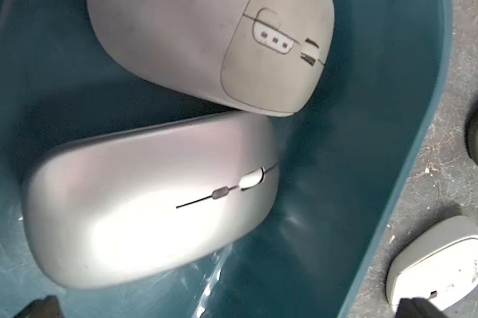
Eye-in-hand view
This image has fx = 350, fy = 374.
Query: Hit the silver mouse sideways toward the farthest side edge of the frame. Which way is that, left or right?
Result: Right
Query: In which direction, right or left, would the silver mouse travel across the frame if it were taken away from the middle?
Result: Left
